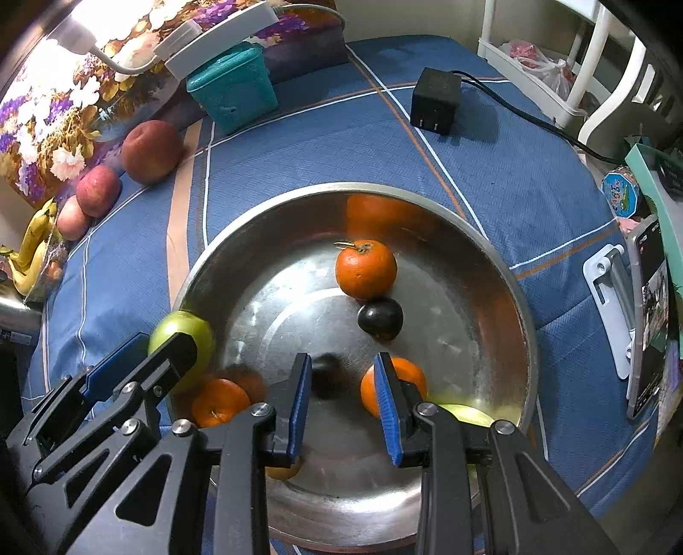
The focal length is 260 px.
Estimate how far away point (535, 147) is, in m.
0.178
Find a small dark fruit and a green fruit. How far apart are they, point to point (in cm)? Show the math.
Small dark fruit: pixel (380, 319), depth ≈ 14.7 cm
Green fruit: pixel (179, 320), depth ≈ 12.9 cm
Gap across the image ≈ 11.5 cm
Depth gap = 14.7 - 12.9 = 1.8 cm
Total distance = √(gap across the image² + depth gap²) = √(11.5² + 1.8²) = 11.6 cm
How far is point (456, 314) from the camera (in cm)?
15.7
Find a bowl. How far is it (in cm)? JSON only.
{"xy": [267, 291], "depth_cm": 18.2}
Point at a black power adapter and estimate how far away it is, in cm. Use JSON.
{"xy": [437, 89], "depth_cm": 16.1}
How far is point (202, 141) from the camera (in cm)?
24.2
